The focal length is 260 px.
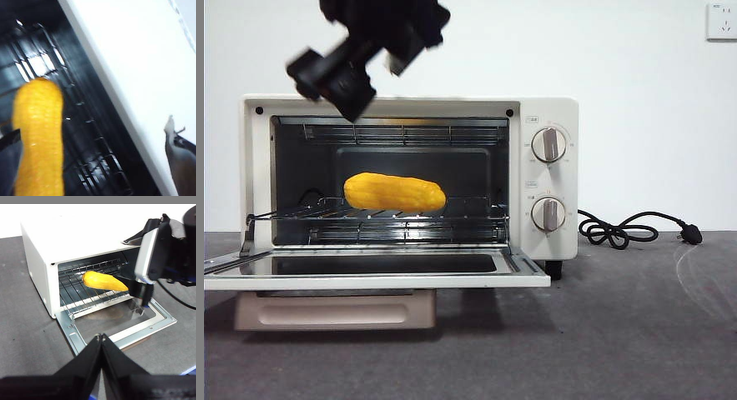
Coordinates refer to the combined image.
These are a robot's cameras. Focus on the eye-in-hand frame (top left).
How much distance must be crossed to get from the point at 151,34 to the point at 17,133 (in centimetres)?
14.7

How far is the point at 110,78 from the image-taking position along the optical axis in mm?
157

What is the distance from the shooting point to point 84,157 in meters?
0.368

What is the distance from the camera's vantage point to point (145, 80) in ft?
0.606

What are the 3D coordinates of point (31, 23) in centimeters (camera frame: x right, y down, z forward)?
(-8.0, -8.9, 31.1)

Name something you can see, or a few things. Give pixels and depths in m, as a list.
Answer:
- corn (40, 151): 0.206 m

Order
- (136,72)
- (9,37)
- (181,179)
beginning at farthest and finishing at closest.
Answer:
(9,37) > (136,72) > (181,179)

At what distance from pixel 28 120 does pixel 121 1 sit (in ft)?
0.386

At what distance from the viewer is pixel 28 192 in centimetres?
19.8

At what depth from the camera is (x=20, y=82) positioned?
32.4cm

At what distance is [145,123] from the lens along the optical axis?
0.165 meters

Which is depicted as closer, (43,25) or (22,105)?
(22,105)

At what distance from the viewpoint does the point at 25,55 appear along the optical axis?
0.335 metres

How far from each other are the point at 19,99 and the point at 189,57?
18.4 cm

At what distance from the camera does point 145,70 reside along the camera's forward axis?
0.624 feet

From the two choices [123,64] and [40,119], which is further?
[40,119]

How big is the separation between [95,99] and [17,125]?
0.200 meters

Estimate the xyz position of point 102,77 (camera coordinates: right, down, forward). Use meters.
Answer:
(0.002, -0.012, 0.159)
